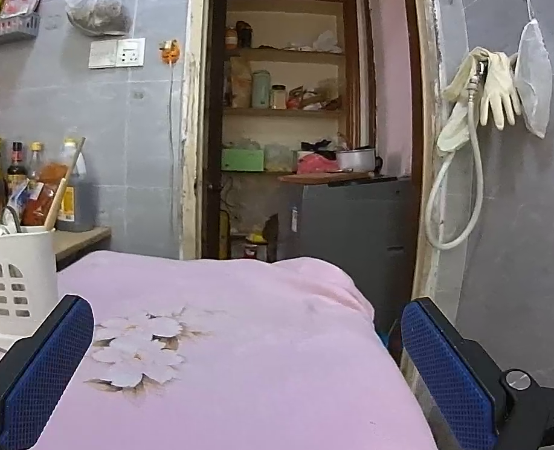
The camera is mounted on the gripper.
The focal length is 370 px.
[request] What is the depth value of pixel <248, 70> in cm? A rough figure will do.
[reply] About 221 cm
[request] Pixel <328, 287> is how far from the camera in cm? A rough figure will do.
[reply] About 54 cm
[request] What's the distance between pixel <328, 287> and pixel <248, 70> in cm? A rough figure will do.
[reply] About 200 cm
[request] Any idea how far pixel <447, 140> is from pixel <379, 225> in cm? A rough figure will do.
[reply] About 58 cm
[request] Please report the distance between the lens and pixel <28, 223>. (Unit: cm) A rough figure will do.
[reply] About 81 cm
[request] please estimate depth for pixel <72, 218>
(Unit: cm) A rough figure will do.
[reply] About 87 cm
